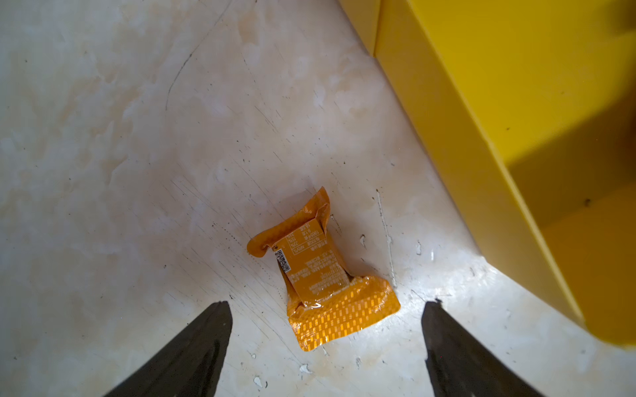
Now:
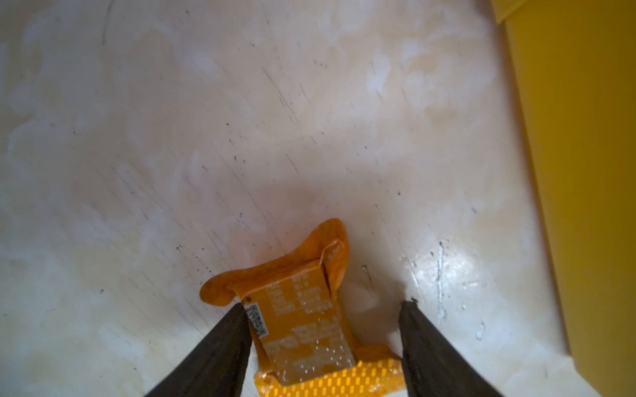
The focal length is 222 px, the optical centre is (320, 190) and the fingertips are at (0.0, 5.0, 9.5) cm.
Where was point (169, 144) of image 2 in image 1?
[204, 159]
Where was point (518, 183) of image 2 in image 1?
[414, 143]
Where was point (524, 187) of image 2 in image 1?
[418, 145]
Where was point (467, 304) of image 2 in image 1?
[404, 229]
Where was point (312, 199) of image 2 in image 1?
[292, 177]
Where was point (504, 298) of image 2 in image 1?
[428, 220]
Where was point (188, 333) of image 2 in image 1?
[223, 288]
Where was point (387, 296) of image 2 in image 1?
[350, 233]
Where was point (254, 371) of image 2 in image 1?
[286, 305]
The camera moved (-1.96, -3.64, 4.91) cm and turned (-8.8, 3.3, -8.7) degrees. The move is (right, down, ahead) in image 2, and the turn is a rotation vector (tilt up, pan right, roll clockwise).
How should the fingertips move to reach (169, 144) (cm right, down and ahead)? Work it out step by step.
Same point in image 1: (204, 159)
Lens distortion: small
Corrected for the turn = (204, 159) rotated by (8.8, -3.3, 8.7) degrees = (191, 102)
Shift in y = 102 − 144 = -42 px
Pixels from centre = 102 − 190 = -88 px
Depth = (focal length × move down − pixels from centre × move ahead) / shift = (222 × (-3.64) − (-88) × 4.91) / (-42) = (-808.08 − (-432.08)) / (-42) = -376 / (-42) = 9.0 cm
Right of the camera ≈ -6.1 cm
Down from the camera ≈ -1.7 cm
From the fingertips = (right, down, depth) − fingertips = (-6.1, -1.7, 9.0) − (0.0, 5.0, 9.5) = (-6.1, -6.7, -0.5) cm
Between the fingers? no
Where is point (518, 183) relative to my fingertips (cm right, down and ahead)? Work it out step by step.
Same point in image 1: (414, 143)
Lens distortion: small
Corrected for the turn = (414, 143) rotated by (8.8, -3.3, 8.7) degrees = (411, 122)
Shift in x = 411 − 518 = -107 px
Pixels from centre = 411 − 320 = 91 px
Depth = (focal length × move right − pixels from centre × move ahead) / shift = (222 × (-1.96) − 91 × 4.91) / (-107) = (-435.12 − 446.81) / (-107) = -881.93 / (-107) = 8.2 cm
Right of the camera = (x − centre x) × depth / focal length = (518 − 320) × 8.2 / 222 = 7.3 cm
Down from the camera = (y − centre y) × depth / focal length = (183 − 190) × 8.2 / 222 = -0.3 cm
From the fingertips = (right, down, depth) − fingertips = (7.3, -0.3, 8.2) − (0.0, 5.0, 9.5) = (7.3, -5.3, -1.3) cm
Between the fingers? no
